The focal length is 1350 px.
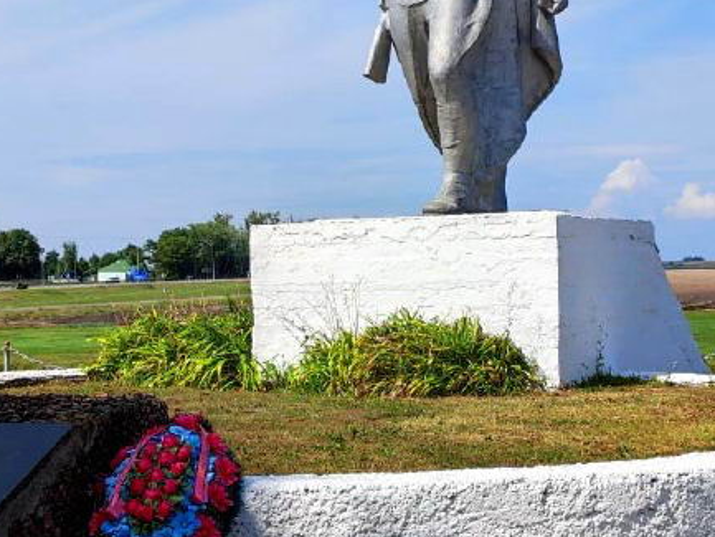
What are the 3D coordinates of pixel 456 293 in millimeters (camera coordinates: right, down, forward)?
(660, 160, 9262)

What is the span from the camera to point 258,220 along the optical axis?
10.5 meters

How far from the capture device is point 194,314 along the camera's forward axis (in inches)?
458

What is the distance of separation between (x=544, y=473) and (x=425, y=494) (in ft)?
1.67

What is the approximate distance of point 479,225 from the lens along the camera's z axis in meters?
9.21

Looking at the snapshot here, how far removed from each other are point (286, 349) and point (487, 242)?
1.73m

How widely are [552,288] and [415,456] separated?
2.82 metres

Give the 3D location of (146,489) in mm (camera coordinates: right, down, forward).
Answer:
(-836, 870, 5368)

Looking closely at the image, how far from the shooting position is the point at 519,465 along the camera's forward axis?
619 centimetres

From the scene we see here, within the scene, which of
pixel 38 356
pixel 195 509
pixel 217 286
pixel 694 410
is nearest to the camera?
pixel 195 509

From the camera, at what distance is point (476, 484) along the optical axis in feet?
18.0

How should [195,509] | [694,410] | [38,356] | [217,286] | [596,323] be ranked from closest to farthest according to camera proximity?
[195,509], [694,410], [596,323], [38,356], [217,286]

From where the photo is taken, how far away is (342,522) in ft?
17.8

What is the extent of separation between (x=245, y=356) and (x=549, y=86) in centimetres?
313

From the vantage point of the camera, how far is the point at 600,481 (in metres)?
5.62

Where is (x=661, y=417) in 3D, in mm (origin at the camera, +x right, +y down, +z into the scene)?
(1643, 798, 7634)

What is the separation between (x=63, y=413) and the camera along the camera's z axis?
221 inches

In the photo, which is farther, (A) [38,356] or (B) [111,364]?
(A) [38,356]

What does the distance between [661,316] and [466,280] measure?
1.95 meters

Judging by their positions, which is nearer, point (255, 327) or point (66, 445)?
point (66, 445)

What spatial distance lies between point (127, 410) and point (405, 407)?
252 centimetres

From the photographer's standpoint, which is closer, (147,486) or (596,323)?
(147,486)

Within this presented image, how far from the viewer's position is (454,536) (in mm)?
5467
